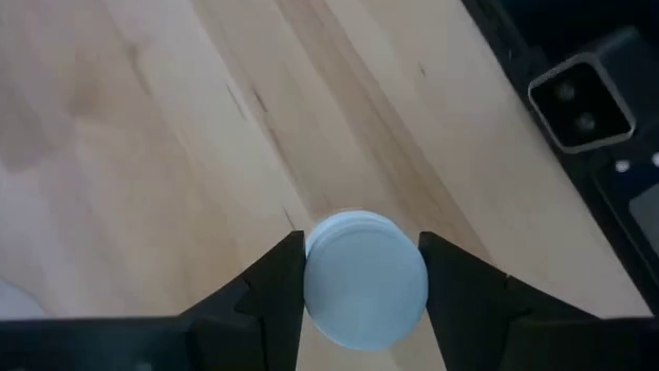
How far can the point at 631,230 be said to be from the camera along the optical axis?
20.0cm

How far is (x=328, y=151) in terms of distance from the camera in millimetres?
195

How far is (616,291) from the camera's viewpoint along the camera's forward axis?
199 millimetres

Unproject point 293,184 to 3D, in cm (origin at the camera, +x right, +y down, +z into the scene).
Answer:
(-2.0, -0.1, 19.3)

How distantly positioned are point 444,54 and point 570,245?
0.445 ft

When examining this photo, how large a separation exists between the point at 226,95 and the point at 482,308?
17.2 centimetres

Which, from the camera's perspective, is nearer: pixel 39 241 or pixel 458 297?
pixel 458 297

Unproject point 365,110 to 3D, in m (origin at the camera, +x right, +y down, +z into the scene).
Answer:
(0.021, -0.043, 0.197)

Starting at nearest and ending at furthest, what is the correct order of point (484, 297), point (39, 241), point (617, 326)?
point (617, 326), point (484, 297), point (39, 241)

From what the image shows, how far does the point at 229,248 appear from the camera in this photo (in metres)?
0.189

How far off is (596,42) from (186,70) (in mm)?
208

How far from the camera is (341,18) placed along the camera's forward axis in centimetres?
20.0

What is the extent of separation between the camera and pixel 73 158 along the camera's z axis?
0.188 m

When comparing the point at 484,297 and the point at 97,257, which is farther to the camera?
the point at 97,257

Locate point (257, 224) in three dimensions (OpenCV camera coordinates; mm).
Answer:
(-40, 22, 191)

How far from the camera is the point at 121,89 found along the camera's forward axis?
0.192 meters

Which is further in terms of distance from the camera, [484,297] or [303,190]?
[303,190]

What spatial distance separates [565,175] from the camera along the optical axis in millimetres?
201

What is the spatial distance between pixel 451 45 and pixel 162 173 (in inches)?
7.19

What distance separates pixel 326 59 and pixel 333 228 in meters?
0.132

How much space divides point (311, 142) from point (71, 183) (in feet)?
0.440

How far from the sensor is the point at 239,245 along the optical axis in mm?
190

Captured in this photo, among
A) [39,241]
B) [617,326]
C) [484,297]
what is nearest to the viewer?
[617,326]
